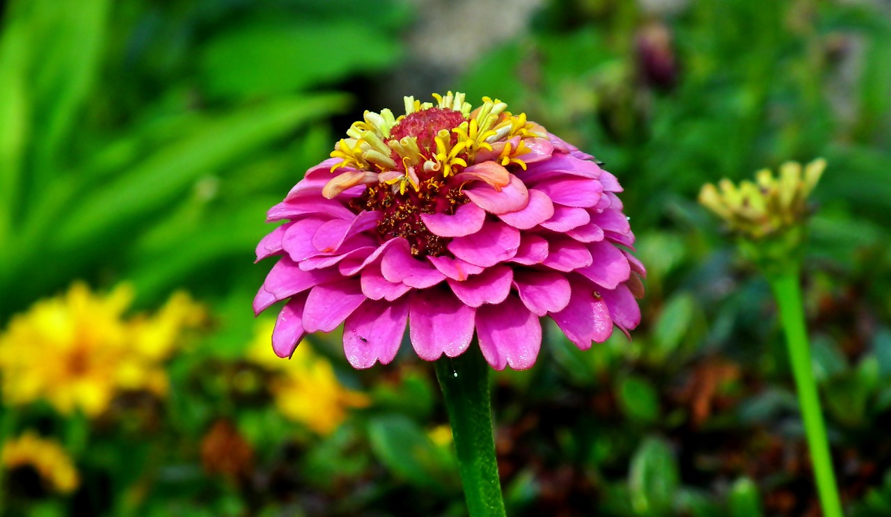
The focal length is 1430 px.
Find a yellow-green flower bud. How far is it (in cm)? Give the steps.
Location: (767, 211)
Opposite edges: (732, 231), (825, 168)
Apparent size = √((825 - 732)² + (231 - 168)²) = 112 px
Physical size ≈ 2.2 cm
Depth = focal length × physical size / apparent size = 1430 × 2.2 / 112 = 28.1 cm
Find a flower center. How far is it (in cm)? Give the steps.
Location: (427, 161)
Opposite edges: (325, 197), (535, 124)
Apparent size = √((535 - 325)² + (197 - 124)²) = 222 px
Physical size ≈ 3.7 cm
Depth = focal length × physical size / apparent size = 1430 × 3.7 / 222 = 23.8 cm
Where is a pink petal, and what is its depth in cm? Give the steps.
Location: (308, 209)
Opposite edges: (266, 212), (351, 210)
Apparent size = √((351 - 266)² + (212 - 210)²) = 85 px
Physical size ≈ 1.4 cm
Depth = focal length × physical size / apparent size = 1430 × 1.4 / 85 = 23.6 cm
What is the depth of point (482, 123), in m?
0.238
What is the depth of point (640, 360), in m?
0.341
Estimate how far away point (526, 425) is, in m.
0.335
